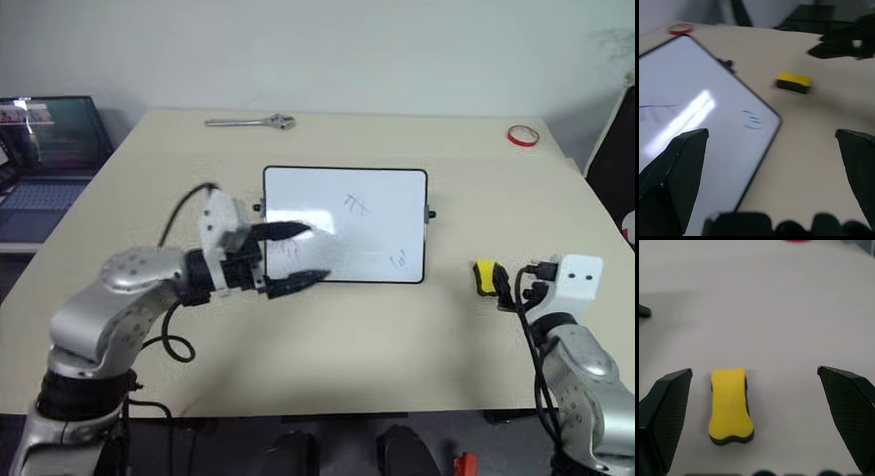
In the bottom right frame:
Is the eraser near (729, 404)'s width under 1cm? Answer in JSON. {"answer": false}
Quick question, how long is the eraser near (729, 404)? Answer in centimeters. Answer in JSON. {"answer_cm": 6.7}
